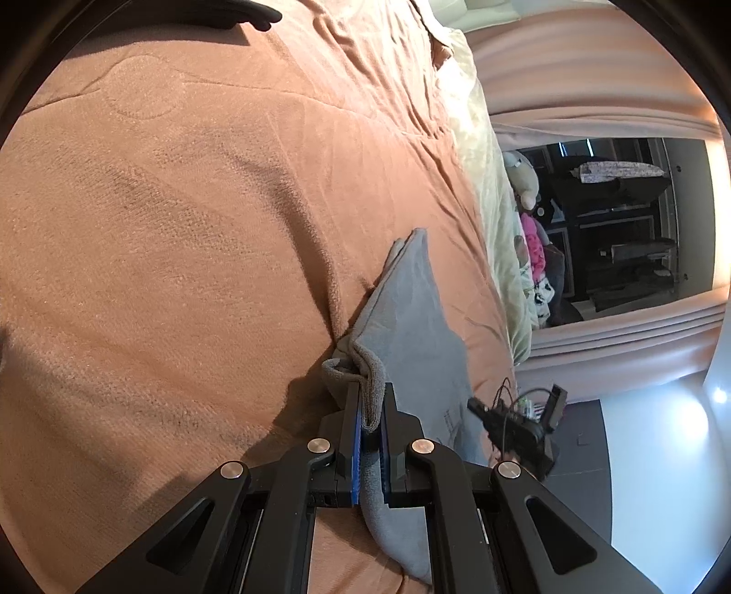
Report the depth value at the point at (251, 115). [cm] 14.7 centimeters
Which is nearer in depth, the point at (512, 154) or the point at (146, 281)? the point at (146, 281)
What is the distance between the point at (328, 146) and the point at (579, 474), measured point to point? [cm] 217.8 centimeters
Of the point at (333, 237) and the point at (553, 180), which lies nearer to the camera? the point at (333, 237)
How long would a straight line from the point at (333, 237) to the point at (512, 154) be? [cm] 151.5 centimeters
